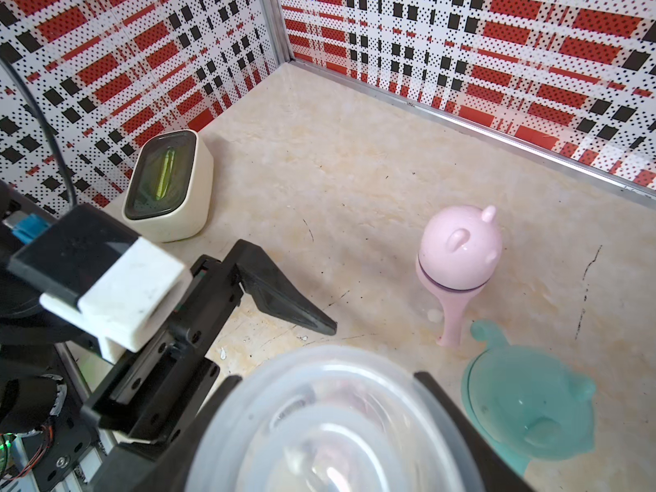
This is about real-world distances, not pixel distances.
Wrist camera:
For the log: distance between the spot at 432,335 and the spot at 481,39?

462 mm

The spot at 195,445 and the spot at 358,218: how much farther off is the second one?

403 mm

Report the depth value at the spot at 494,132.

543 mm

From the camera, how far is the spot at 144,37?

517 mm

